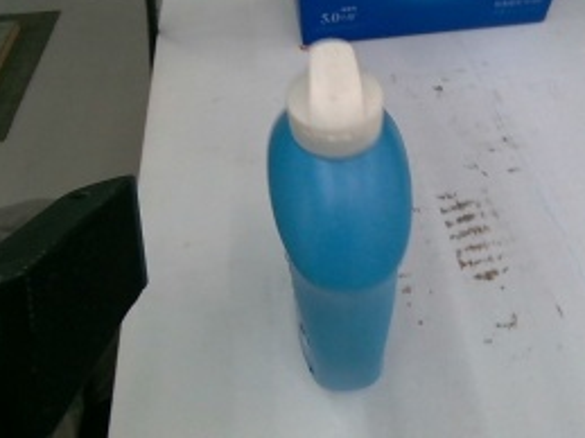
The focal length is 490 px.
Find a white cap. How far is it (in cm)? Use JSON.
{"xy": [333, 109], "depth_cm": 15.4}
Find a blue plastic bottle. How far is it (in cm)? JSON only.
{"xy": [339, 184], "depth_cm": 16.1}
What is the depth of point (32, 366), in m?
0.06
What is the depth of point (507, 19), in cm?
48.2
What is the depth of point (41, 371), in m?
0.06
